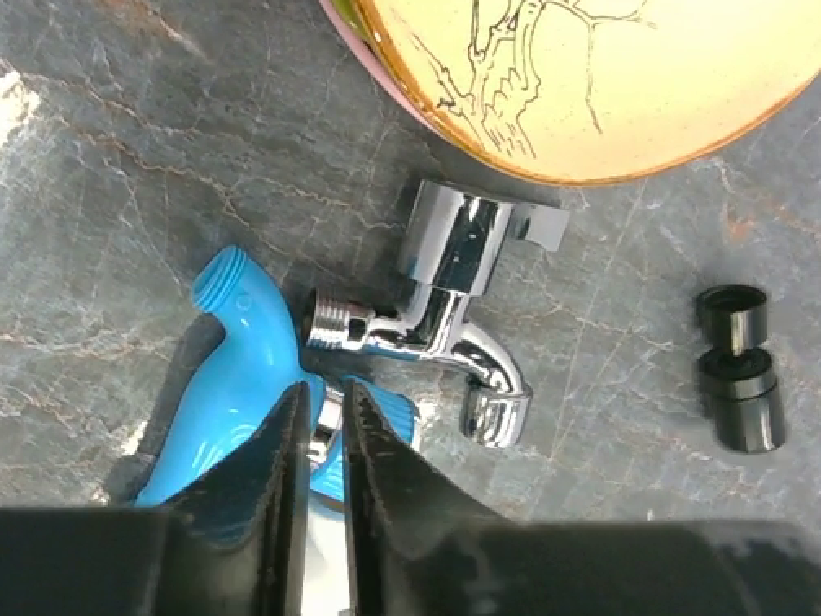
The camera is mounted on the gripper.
The side of the image the bright blue plastic faucet at pixel (233, 390) must move toward to reach the yellow bird-painted plate at pixel (580, 52) is the right.
Vertical direction of the bright blue plastic faucet at pixel (233, 390) from the yellow bird-painted plate at pixel (580, 52) in the frame: down
Which way the bright blue plastic faucet at pixel (233, 390) moves to reach the polished chrome tap at pixel (458, 230), left or right in the image: right.
Toward the yellow bird-painted plate at pixel (580, 52), the polished chrome tap at pixel (458, 230) must move in the image in this vertical direction: up.
